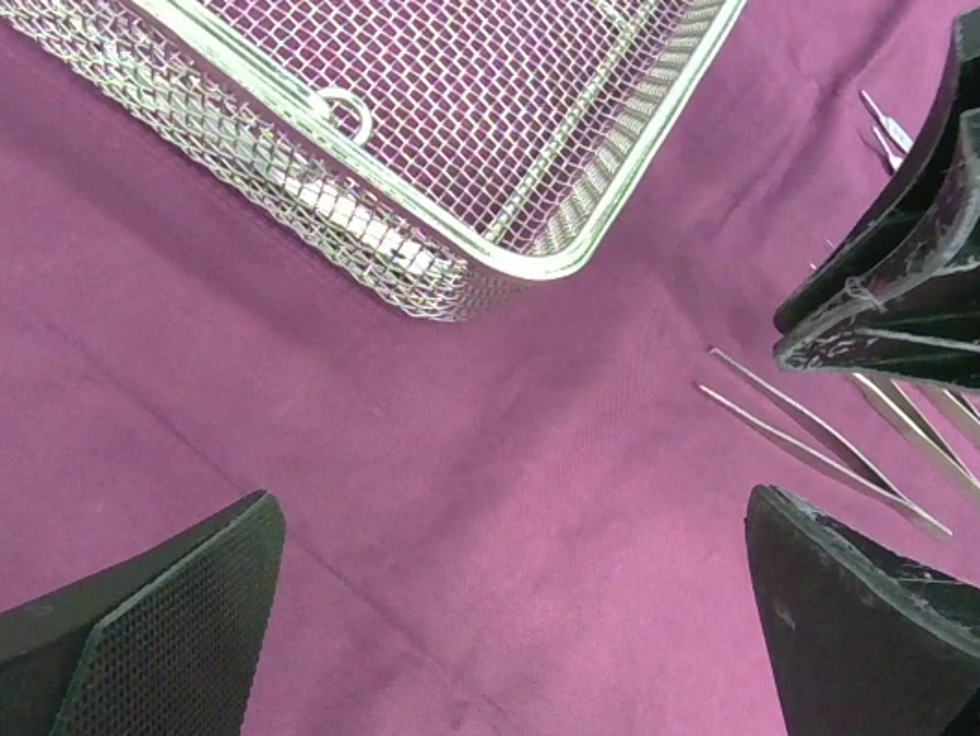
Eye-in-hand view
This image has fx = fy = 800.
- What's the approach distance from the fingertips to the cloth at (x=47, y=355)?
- Something like 6.9 centimetres.
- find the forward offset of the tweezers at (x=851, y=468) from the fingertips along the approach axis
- Something like 11.0 centimetres.
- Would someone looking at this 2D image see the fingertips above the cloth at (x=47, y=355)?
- No.
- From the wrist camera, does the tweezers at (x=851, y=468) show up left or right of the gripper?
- The tweezers at (x=851, y=468)? right.
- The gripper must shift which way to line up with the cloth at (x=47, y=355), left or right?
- The answer is left.
